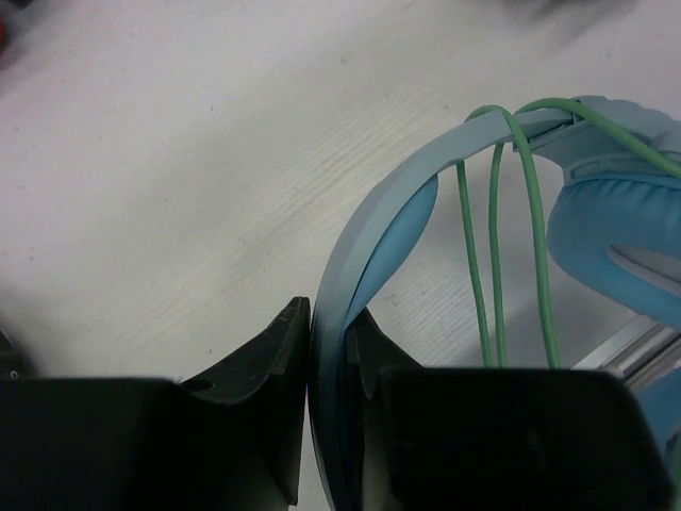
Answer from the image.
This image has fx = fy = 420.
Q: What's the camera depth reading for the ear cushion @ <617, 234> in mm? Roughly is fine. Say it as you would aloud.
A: One hundred fifty-six millimetres.
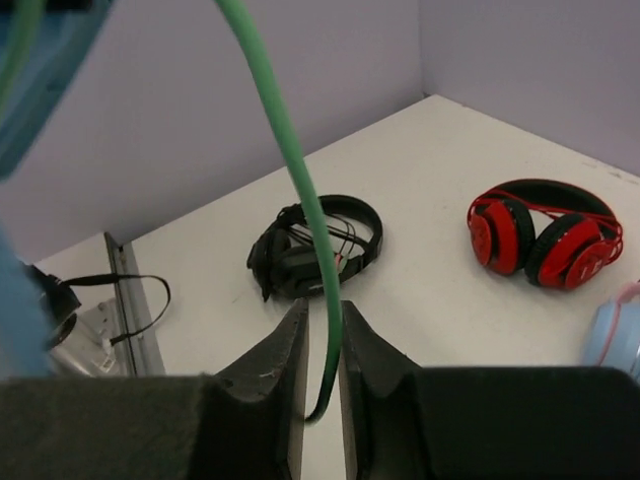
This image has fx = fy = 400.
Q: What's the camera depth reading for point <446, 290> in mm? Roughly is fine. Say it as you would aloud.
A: Four hundred ninety-two millimetres.
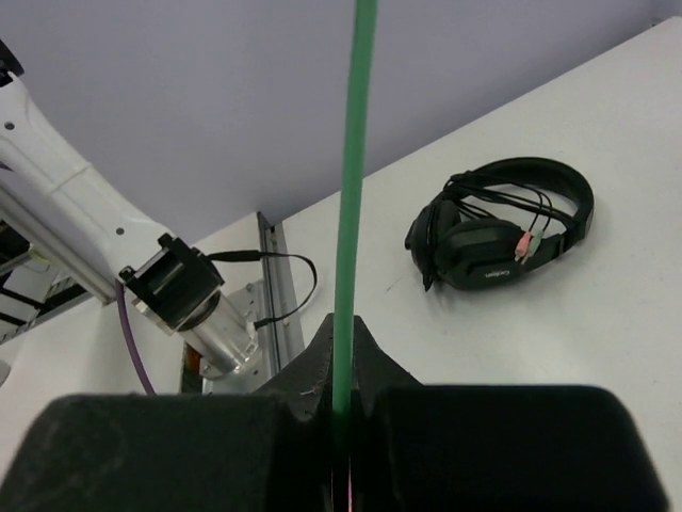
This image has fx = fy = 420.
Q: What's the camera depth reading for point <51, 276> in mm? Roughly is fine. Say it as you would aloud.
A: One thousand seven hundred two millimetres.
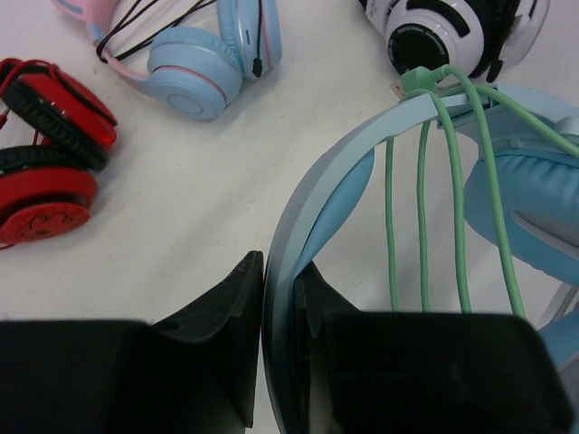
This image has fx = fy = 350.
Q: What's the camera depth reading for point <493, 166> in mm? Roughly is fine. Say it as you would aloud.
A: One hundred forty-seven millimetres.
